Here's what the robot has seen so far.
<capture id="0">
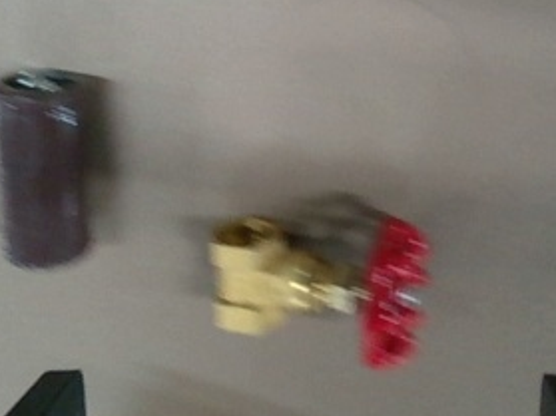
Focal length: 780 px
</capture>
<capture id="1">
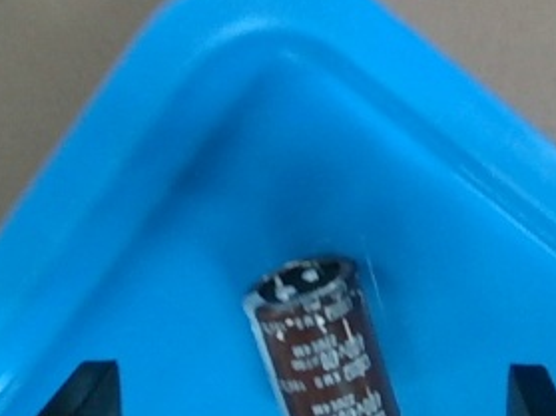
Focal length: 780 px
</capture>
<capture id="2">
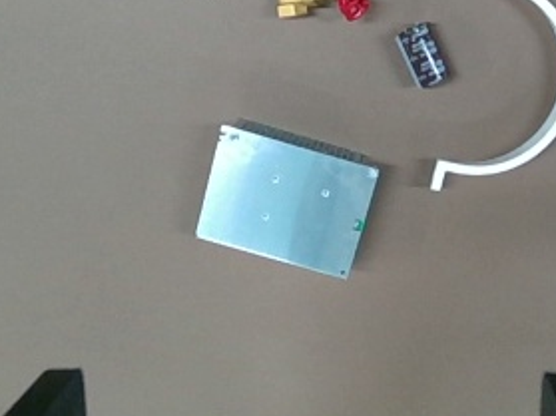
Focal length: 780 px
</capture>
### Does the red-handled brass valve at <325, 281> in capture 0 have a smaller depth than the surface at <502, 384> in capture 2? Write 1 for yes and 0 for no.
1

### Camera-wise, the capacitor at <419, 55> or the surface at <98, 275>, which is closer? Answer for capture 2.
capacitor at <419, 55>

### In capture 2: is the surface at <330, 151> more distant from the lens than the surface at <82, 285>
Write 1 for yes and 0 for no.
0

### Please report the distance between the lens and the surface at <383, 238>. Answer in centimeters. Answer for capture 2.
66.6

